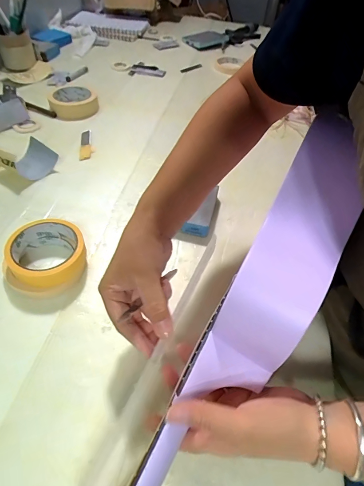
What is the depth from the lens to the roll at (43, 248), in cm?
40.9
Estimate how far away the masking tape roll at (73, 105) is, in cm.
67.2
